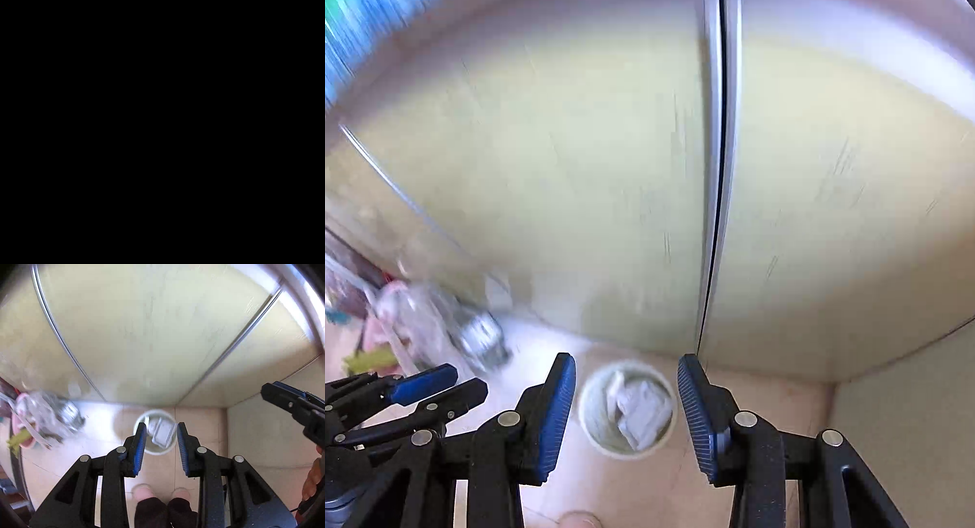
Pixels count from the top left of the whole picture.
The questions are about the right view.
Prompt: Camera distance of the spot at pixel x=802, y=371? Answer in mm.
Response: 487

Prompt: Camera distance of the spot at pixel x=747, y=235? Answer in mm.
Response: 176

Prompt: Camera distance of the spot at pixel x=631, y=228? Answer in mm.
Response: 206

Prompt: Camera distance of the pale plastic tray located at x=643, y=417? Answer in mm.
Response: 492

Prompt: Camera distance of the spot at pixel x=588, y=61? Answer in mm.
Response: 94

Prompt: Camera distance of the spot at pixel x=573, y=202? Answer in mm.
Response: 190

